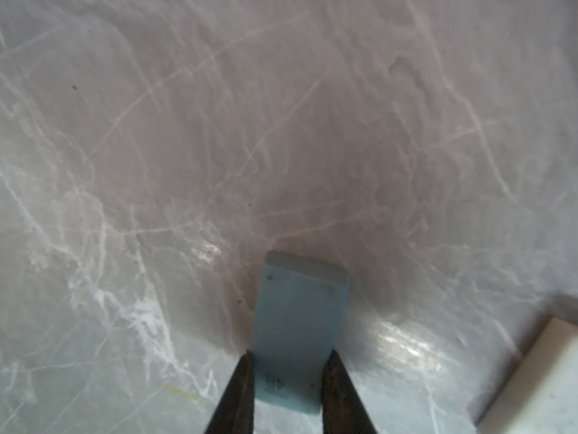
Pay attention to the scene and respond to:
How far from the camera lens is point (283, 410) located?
0.107 m

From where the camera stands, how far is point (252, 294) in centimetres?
9.5

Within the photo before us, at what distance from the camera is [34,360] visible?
0.387ft

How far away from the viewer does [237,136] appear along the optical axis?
8.1 centimetres

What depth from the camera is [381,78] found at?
7.2cm

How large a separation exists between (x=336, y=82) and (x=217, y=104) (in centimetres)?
3.3

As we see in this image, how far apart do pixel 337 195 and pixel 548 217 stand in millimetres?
56

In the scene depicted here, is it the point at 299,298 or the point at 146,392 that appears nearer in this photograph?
the point at 299,298

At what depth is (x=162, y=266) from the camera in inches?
3.83

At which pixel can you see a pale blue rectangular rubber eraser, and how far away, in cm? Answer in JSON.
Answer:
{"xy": [300, 307], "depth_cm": 8.3}

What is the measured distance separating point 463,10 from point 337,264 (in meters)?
0.068

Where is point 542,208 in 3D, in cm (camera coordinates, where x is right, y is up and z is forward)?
(6.7, 0.2, 7.6)

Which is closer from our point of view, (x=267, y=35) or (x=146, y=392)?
(x=267, y=35)

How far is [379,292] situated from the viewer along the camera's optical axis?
0.089 meters

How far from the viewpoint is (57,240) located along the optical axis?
10.0 centimetres

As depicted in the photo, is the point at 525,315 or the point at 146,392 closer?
the point at 525,315

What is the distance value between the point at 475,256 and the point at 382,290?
0.027 meters

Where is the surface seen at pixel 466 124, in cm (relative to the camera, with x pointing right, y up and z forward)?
(4.5, 2.2, 7.2)

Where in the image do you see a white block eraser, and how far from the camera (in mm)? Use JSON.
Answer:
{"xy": [571, 393], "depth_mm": 79}

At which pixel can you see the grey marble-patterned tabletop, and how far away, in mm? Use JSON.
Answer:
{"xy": [155, 129], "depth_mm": 84}
